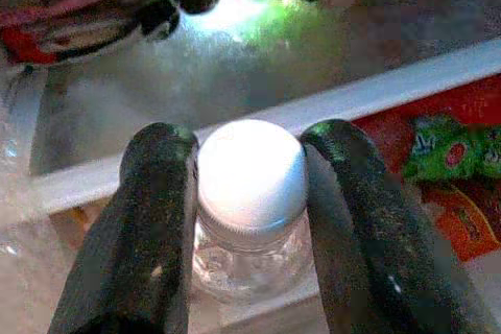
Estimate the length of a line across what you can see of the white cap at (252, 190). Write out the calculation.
Physical size ≈ 2.8 cm
Edge pixels: (250, 120), (255, 245)
Size in pixels = sqrt((255 - 250)^2 + (245 - 120)^2) = 125 px
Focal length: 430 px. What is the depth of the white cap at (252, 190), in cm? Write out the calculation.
Distance = focal length * physical size / size in pixels = 430 * 2.8 / 125 = 9.6 cm
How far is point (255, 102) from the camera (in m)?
0.374
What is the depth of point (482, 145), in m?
0.426
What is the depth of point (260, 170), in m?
0.093
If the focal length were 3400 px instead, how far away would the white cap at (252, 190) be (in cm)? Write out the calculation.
Distance = focal length * physical size / size in pixels = 3400 * 2.8 / 125 = 76.2 cm
